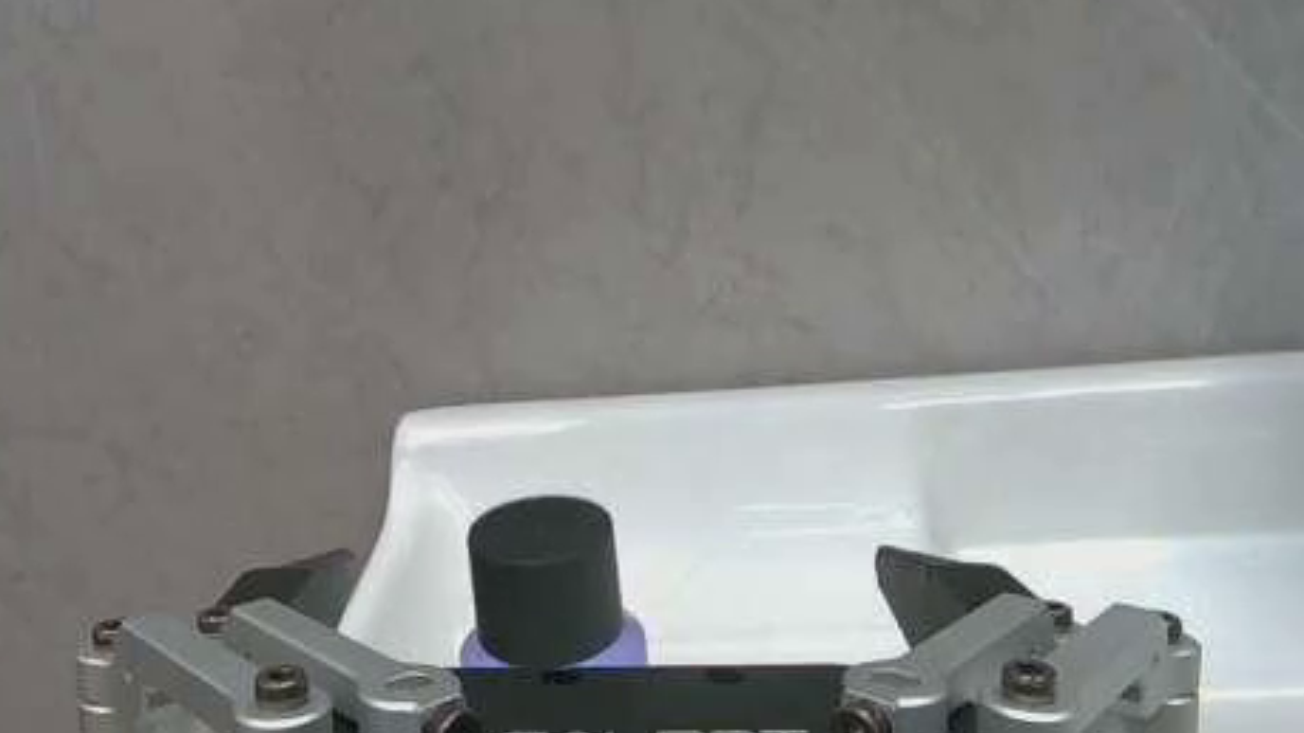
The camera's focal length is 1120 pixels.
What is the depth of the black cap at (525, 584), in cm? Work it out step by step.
Real size ≈ 3.2 cm
Opposite edges: (473, 590), (614, 574)
Apparent size = sqrt((614 - 473)^2 + (590 - 574)^2) = 142 px
Distance from the camera = focal length * real size / apparent size = 1120 * 3.2 / 142 = 25.2 cm
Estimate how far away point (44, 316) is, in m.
0.494
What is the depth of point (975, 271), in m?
0.449
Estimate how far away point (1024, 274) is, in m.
0.448
